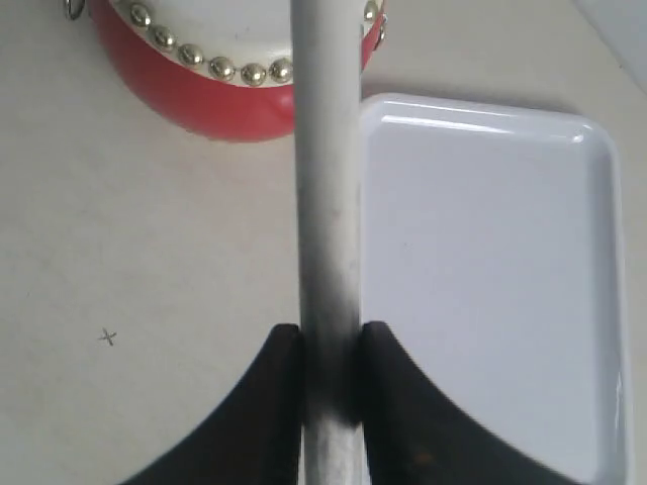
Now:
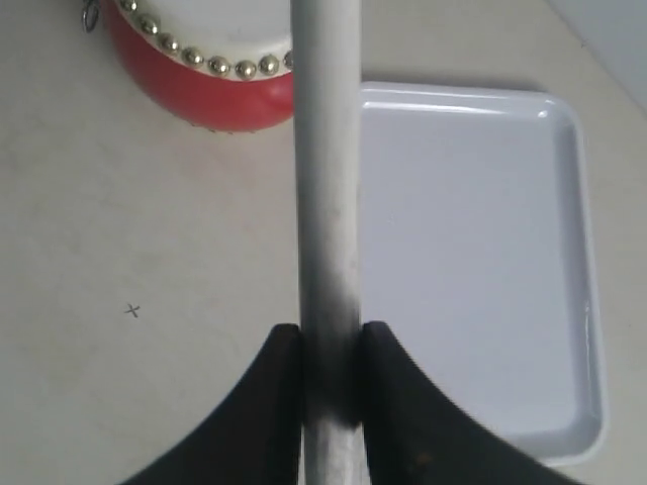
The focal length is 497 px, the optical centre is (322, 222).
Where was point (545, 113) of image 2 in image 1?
[580, 138]
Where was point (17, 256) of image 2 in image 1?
out of view
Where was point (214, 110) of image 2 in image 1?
[214, 118]
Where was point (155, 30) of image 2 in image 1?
[147, 22]
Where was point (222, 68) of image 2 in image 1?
[226, 71]
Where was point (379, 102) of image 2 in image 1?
[398, 116]
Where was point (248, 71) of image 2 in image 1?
[256, 76]
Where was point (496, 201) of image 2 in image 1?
[521, 232]
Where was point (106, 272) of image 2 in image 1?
[81, 294]
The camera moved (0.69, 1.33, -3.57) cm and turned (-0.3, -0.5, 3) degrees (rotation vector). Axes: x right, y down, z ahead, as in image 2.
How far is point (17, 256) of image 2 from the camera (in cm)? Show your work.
Same point in image 1: out of view, so can't triangulate
Depth ≈ 29.4 cm
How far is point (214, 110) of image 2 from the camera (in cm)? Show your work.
Same point in image 1: (214, 118)
Lens distortion: small
With the camera's turn undone = (214, 118) rotated by (0.3, 0.5, -3) degrees = (213, 121)
Parallax in y = 121 − 110 = 11 px
Pixels from centre = 121 − 222 = -101 px
Depth = (focal length × move down − pixels from centre × move ahead) / parallax = (497 × 1.33 − (-101) × (-3.57)) / 11 = (661.01 − 360.57) / 11 = 300.44 / 11 = 27.3 cm
